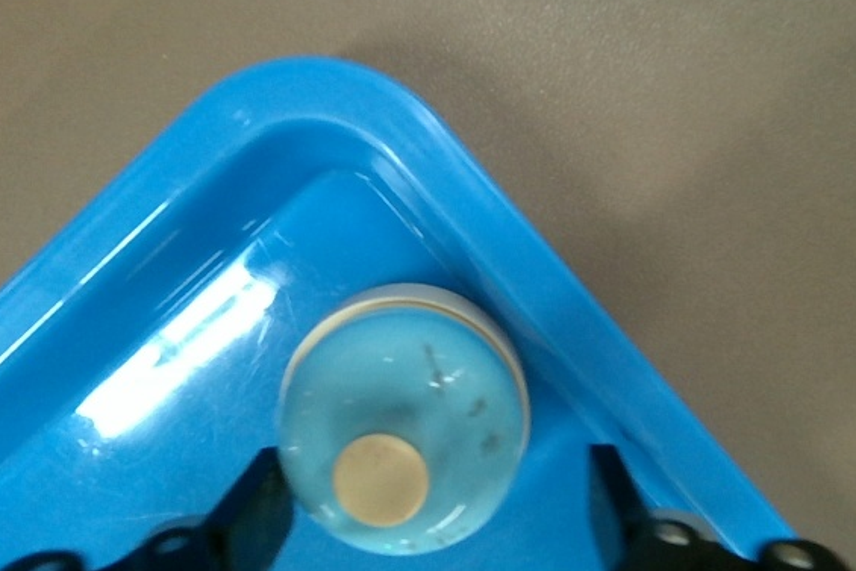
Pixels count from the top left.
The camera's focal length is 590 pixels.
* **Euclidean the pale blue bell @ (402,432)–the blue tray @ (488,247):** 4.2 cm.
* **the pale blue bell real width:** 5.7 cm.
